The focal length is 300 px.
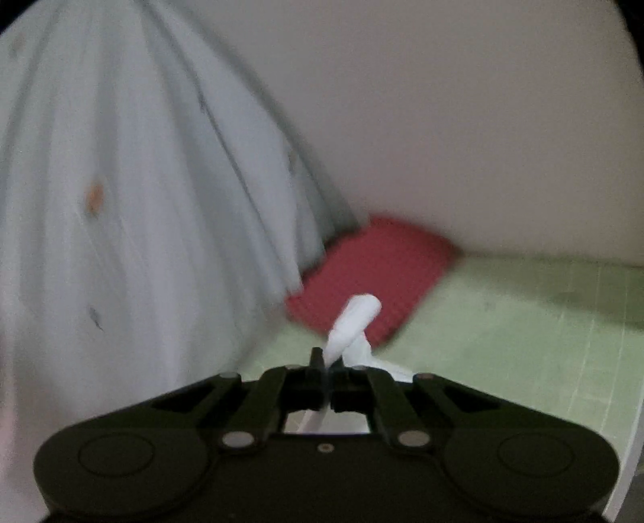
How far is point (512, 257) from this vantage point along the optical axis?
0.409m

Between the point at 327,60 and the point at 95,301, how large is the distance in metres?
0.520

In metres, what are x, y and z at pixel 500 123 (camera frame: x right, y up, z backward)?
(0.208, 0.189, -0.284)

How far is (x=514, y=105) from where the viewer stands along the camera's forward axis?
251mm

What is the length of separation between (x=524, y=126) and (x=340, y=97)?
0.279m

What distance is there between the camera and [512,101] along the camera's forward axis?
24.7cm

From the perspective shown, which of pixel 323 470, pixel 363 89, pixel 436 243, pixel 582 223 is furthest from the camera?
pixel 436 243

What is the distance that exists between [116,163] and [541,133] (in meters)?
0.603

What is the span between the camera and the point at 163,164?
1.362 ft

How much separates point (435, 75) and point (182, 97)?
16.42 inches

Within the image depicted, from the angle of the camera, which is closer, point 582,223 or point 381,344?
point 582,223

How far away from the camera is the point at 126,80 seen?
0.341 metres

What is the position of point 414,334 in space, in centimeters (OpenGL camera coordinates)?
(12.3, -8.0, -41.5)

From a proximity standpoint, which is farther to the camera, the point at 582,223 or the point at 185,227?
the point at 185,227

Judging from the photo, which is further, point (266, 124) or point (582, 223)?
point (266, 124)

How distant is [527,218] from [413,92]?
0.238 meters

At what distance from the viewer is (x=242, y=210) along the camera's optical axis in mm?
539

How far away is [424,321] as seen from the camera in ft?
1.383

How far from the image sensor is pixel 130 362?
1.378 ft

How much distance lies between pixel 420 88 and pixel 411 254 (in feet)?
0.882

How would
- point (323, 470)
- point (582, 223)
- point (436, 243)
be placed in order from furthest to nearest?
point (436, 243)
point (582, 223)
point (323, 470)

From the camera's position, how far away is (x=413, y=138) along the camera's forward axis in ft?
1.285

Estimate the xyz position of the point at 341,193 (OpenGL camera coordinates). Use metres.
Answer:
(0.024, 0.176, -0.599)
